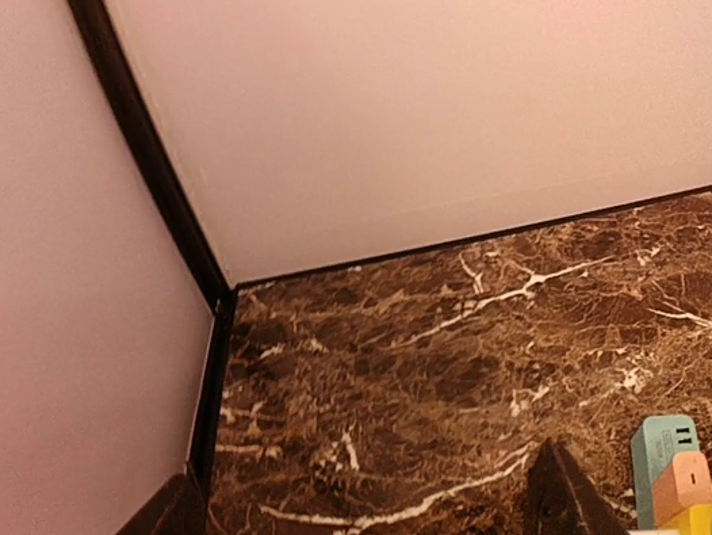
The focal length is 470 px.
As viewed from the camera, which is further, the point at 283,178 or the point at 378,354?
the point at 283,178

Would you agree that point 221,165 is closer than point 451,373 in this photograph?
No

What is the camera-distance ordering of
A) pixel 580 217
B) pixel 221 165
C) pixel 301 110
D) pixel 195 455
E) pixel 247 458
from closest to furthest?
pixel 247 458 < pixel 195 455 < pixel 301 110 < pixel 221 165 < pixel 580 217

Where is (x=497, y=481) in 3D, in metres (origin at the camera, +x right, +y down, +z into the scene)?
(0.115, 0.171, 0.336)

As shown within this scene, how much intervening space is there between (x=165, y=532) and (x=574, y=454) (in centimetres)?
36.1

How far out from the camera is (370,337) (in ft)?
1.58

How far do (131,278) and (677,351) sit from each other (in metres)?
0.55

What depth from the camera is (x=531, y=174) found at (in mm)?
548

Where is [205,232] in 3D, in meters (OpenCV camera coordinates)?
(-0.192, -0.044, 0.569)

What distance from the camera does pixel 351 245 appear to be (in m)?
0.60

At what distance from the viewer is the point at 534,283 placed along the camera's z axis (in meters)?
0.49

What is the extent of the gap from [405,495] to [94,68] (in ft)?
1.66

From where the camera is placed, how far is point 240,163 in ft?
1.69

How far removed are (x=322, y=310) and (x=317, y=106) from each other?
0.23 metres

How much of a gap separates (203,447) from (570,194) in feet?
1.76

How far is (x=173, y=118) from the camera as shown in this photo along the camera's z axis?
0.47 meters

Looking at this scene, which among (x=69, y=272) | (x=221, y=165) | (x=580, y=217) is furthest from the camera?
(x=580, y=217)

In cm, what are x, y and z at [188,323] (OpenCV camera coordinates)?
(-20.0, 6.8, 53.1)

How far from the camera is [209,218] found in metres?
0.56

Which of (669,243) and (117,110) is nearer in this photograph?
(117,110)

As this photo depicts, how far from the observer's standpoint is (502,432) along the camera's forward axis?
36.9cm

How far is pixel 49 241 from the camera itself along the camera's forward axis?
31.1 cm

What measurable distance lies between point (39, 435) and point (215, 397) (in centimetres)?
23.3
